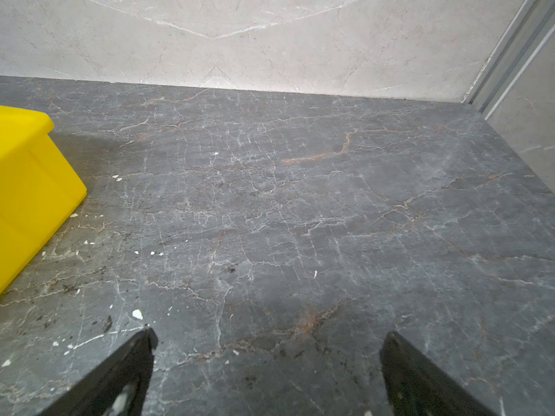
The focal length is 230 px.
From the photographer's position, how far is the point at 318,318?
16.5cm

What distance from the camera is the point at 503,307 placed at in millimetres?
176

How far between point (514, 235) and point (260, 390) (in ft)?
0.824

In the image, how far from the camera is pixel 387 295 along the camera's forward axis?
0.178m

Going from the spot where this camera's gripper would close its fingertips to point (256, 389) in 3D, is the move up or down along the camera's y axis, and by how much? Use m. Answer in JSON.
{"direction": "down", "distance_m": 0.051}

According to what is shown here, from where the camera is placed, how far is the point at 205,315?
162mm

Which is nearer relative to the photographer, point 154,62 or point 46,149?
point 46,149

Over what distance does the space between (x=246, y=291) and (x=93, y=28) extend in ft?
1.484

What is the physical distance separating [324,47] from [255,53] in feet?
0.354

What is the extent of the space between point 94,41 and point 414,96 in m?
0.533

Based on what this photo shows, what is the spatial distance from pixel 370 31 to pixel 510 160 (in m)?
0.245

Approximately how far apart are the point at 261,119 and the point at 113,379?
0.305 metres

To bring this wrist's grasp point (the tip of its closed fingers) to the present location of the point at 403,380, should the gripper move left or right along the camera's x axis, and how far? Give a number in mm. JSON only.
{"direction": "right", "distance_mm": 46}

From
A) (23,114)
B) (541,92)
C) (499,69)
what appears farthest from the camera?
(499,69)

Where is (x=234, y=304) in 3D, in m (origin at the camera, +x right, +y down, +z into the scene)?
(-0.031, 0.065, 0.168)

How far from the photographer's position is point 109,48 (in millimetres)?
374

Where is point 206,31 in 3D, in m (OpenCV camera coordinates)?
(-0.109, -0.252, 0.351)

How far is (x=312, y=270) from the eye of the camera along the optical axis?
187 millimetres

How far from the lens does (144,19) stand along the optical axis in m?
0.344

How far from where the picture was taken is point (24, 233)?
17.0 centimetres

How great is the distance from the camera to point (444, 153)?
0.291m

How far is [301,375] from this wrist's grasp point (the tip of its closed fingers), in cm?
7.1

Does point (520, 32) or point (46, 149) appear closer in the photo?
point (46, 149)

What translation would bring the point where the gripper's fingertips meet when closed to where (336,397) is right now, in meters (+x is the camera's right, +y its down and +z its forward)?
(0.038, 0.054, 0.044)

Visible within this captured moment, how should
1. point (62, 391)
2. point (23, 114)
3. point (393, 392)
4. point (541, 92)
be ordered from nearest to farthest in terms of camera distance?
point (393, 392)
point (62, 391)
point (23, 114)
point (541, 92)

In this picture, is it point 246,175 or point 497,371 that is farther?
point 246,175

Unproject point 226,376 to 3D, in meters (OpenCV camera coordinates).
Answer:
(-0.031, 0.096, 0.142)
